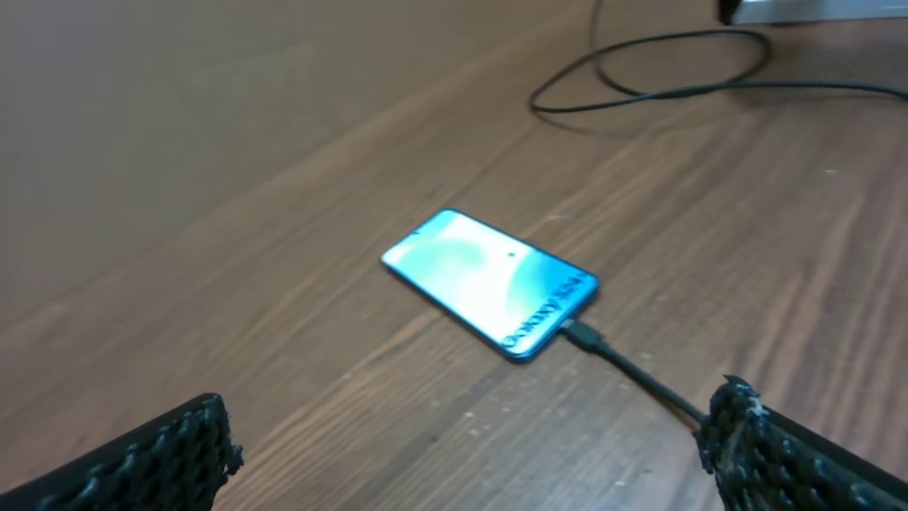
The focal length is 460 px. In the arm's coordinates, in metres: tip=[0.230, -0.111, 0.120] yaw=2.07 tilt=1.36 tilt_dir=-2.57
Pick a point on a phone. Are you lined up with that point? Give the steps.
Phone: pixel (497, 281)
Where the gripper would land, going straight down: below the picture
Error right in the picture ≈ -0.006 m
Error up in the picture ≈ 0.173 m
Picture right, in the arm's axes = (cos(yaw), sin(yaw)) = (cos(2.07), sin(2.07)) = (-0.479, 0.878)
Picture up, in the arm's axes = (-sin(yaw), cos(yaw)) = (-0.878, -0.479)
Move = error right × picture right + error up × picture up = -0.006 × (-0.479, 0.878) + 0.173 × (-0.878, -0.479) = (-0.149, -0.088) m
New position = tip + move = (0.230, -0.111) + (-0.149, -0.088) = (0.081, -0.199) m
Length of the move = √((-0.149)² + (-0.088)²) = 0.173 m
Lined up (within 0.02 m)? 0.173 ≥ 0.02, so no
